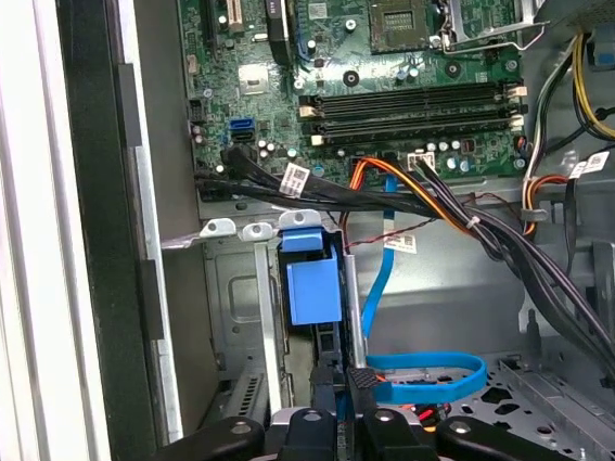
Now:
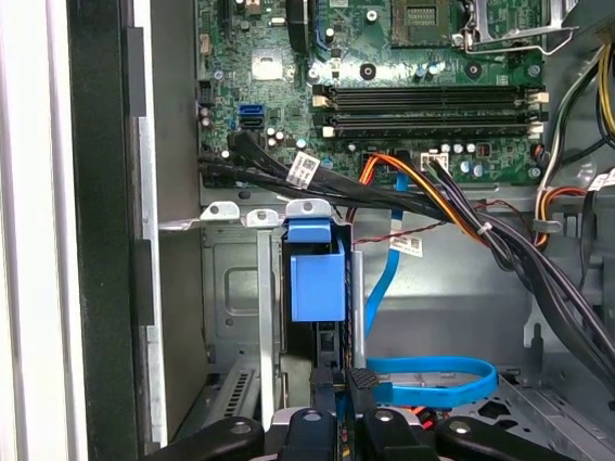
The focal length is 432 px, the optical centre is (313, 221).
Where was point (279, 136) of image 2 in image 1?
[270, 147]
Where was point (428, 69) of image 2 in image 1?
[409, 72]
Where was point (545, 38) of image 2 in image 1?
[520, 34]
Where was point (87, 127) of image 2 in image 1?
[88, 160]
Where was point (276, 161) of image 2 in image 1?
[268, 172]
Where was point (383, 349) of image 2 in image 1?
[386, 345]
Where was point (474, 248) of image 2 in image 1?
[465, 241]
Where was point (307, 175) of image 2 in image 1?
[298, 184]
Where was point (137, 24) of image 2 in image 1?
[127, 60]
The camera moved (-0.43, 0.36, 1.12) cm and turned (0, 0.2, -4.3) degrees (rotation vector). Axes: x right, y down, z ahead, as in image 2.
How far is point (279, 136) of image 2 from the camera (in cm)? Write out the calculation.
In image 1: (270, 147)
Lens distortion: small
With the camera's turn undone = (270, 147) rotated by (0, -0.2, 4.3) degrees = (274, 144)
Disparity in y = 144 - 136 = 8 px, too small to triangulate
Depth by eye: about 30.0 cm
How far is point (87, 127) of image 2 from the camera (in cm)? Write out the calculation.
In image 1: (88, 160)
Lens distortion: small
With the camera's turn undone = (88, 160) rotated by (0, -0.2, 4.3) degrees = (91, 143)
Disparity in y = 143 - 127 = 16 px
Pixels from centre = 143 - 221 = -78 px
Depth = (focal length * move down - pixels from centre * move ahead) / disparity = (432 * 0.36 - (-78) * 1.12) / 16 = (155.52 - (-87.36)) / 16 = 242.88 / 16 = 15.2 cm
